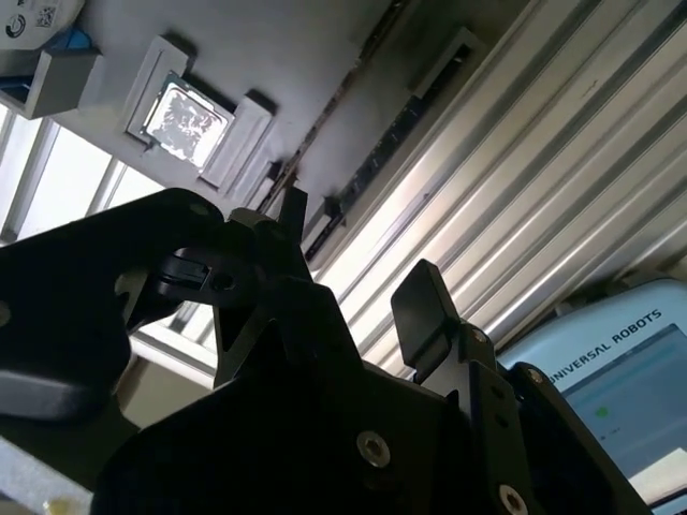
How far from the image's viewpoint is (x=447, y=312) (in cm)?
12.7

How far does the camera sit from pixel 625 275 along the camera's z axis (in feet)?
0.916

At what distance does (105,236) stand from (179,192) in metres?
0.024

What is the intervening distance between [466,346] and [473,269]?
176 mm

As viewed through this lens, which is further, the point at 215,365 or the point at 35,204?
the point at 215,365

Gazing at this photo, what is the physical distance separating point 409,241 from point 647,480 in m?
0.276

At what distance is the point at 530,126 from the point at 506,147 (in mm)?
17

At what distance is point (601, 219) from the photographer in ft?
0.855

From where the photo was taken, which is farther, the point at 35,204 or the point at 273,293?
the point at 35,204

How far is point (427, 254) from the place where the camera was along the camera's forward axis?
273 millimetres

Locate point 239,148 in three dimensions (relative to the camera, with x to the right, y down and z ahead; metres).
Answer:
(-0.055, -0.058, 0.225)

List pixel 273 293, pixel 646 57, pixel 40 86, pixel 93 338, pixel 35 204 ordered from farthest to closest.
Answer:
pixel 35 204 > pixel 646 57 > pixel 40 86 > pixel 273 293 > pixel 93 338

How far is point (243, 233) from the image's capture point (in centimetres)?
10.8

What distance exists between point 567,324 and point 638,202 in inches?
3.36

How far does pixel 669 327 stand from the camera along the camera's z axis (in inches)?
10.20

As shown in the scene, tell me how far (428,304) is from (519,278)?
17.0 centimetres

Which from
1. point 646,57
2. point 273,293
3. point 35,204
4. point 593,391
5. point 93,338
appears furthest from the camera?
point 593,391

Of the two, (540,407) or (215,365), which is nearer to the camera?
(540,407)

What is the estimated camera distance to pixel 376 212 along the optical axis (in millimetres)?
260

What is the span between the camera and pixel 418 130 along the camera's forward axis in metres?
0.222

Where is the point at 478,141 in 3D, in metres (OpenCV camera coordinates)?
(0.076, -0.065, 0.239)

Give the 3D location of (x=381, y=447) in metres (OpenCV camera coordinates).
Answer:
(0.006, 0.029, 0.065)

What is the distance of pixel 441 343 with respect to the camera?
0.394 feet
